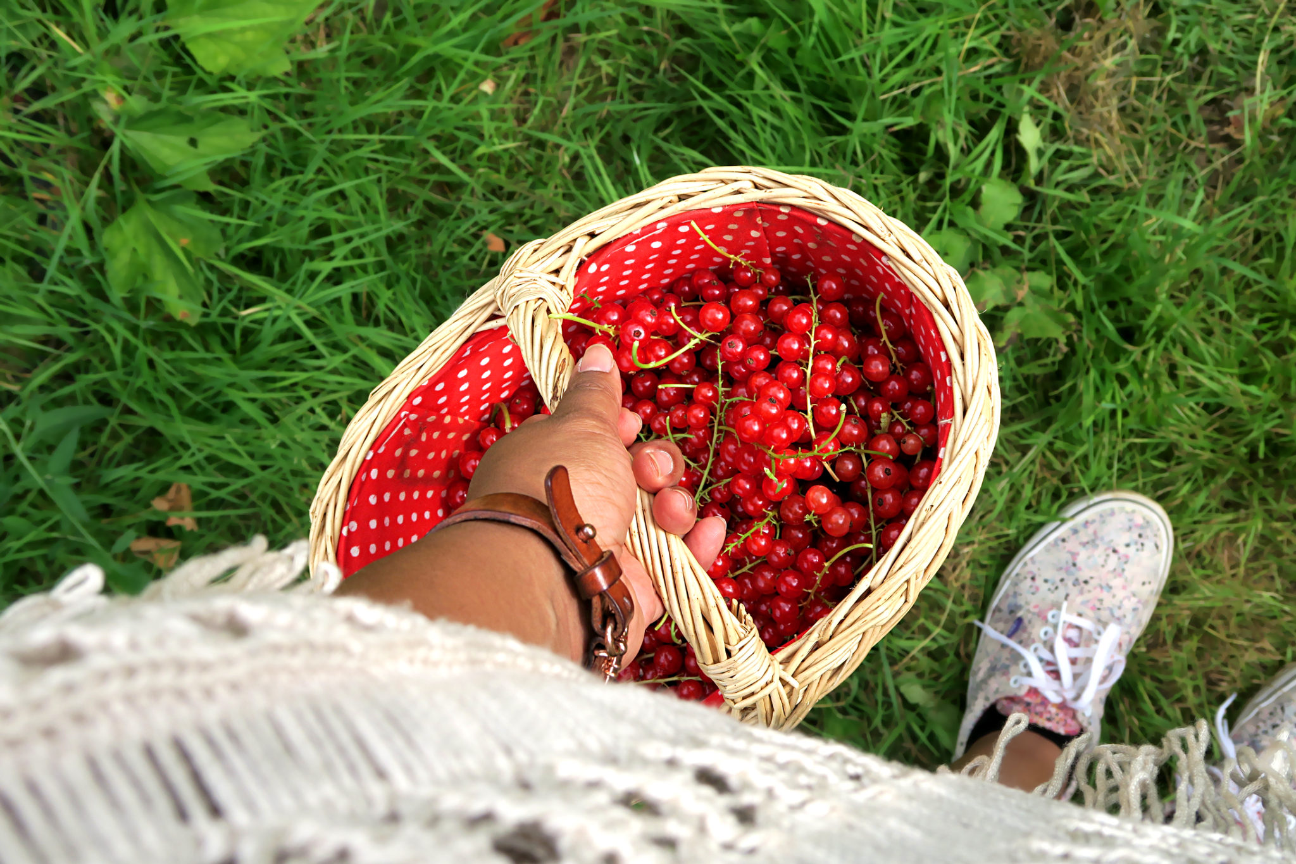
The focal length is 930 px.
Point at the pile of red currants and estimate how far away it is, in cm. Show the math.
Pixel: (767, 435)
Endpoints: (709, 272), (826, 614)
Apparent span = √((826 − 709)² + (614 − 272)²) = 361 px
Real span ≈ 18.9 cm
Distance from the camera = focal length × real span / apparent span = 930 × 18.9 / 361 = 48.7 cm
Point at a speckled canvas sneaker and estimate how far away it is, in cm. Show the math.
Pixel: (1071, 614)
Endpoints: (957, 757), (1143, 497)
Apparent span = √((1143 − 957)² + (757 − 497)²) = 320 px
Real span ≈ 19.5 cm
Distance from the camera = focal length × real span / apparent span = 930 × 19.5 / 320 = 56.7 cm
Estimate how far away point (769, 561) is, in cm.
48.4
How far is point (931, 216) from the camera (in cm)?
57.0
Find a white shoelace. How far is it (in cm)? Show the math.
Pixel: (1068, 659)
Endpoints: (976, 625), (1124, 669)
Apparent span = √((1124 − 976)² + (669 − 625)²) = 154 px
Real span ≈ 9.4 cm
Distance from the camera = focal length × real span / apparent span = 930 × 9.4 / 154 = 56.8 cm
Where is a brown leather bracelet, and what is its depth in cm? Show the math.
Pixel: (573, 556)
Endpoints: (516, 494), (625, 654)
Apparent span = √((625 − 516)² + (654 − 494)²) = 194 px
Real span ≈ 7.6 cm
Distance from the camera = focal length × real span / apparent span = 930 × 7.6 / 194 = 36.4 cm
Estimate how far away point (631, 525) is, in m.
0.41
